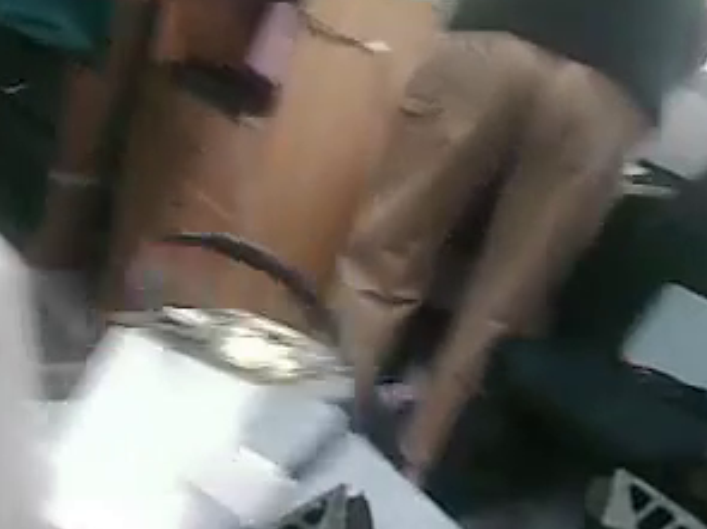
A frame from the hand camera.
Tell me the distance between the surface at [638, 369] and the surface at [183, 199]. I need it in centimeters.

Approx. 80.8 centimeters.

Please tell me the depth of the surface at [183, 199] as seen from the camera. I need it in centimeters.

Approx. 188.3 centimeters.

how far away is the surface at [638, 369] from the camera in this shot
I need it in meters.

Approx. 1.674 meters.

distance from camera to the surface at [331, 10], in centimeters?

Approx. 172.6 centimeters.

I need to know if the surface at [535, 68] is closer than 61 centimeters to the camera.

No.

